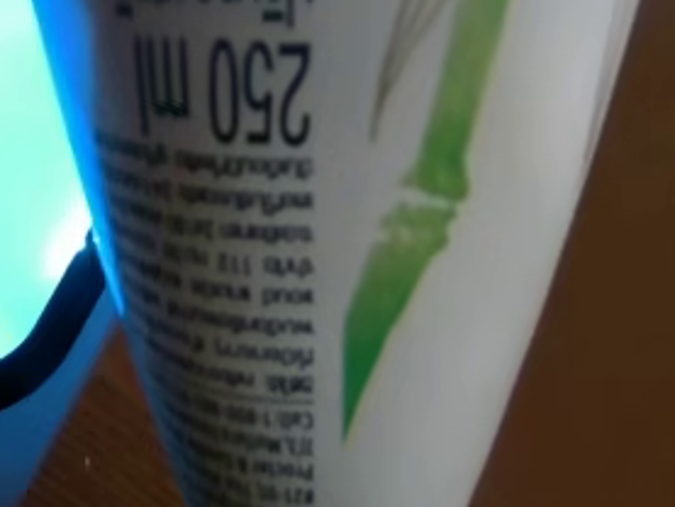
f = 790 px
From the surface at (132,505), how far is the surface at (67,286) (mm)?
109 millimetres
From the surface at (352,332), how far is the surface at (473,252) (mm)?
11 millimetres
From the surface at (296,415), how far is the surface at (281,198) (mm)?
18 millimetres
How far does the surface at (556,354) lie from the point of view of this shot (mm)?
291 millimetres
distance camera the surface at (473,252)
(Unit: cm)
6.1 centimetres
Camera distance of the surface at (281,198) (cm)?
5.7 centimetres
